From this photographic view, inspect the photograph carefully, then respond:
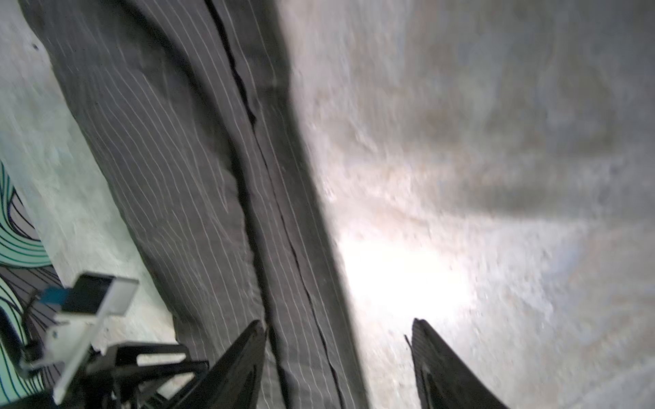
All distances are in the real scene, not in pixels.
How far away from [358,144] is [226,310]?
7.67 inches

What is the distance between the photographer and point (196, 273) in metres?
0.221

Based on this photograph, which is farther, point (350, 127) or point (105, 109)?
point (105, 109)

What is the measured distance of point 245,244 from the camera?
0.184m

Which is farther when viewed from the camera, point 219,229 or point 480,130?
point 219,229

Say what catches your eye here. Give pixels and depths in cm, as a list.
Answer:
- charcoal shirt (198, 177): 17.4 cm

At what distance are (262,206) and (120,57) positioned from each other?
127mm

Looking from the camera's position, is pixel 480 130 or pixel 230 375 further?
pixel 480 130

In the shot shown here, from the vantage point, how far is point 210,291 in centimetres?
22.1

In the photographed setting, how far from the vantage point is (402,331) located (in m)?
0.158

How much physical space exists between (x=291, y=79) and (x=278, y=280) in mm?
138

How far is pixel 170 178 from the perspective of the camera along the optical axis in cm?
18.8

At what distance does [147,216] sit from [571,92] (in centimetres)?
31.3

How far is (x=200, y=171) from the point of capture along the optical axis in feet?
0.560

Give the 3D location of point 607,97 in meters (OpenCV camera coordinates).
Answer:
(0.103, -0.037, 0.087)

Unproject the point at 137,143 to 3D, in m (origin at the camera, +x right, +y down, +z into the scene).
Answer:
(-0.160, -0.044, 0.185)

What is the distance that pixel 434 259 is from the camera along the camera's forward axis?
5.29 inches

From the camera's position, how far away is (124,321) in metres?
0.380
